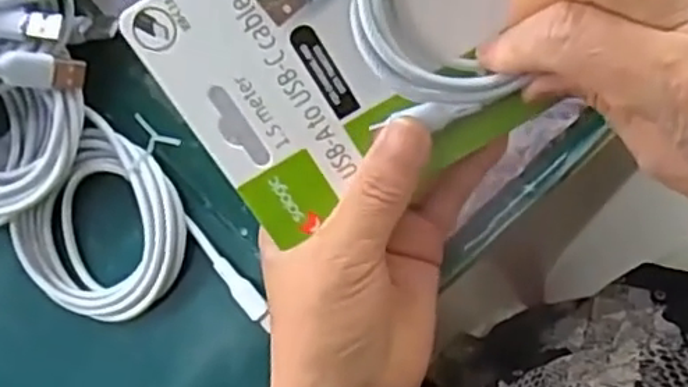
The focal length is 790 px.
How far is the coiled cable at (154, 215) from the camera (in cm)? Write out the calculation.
Edge pixels: (7, 95), (267, 328)
Physical size ≈ 16.2 cm
Size in pixels = √((267 − 7)² + (328 − 95)²) = 349 px
Depth = focal length × physical size / size in pixels = 790 × 16.2 / 349 = 36.7 cm
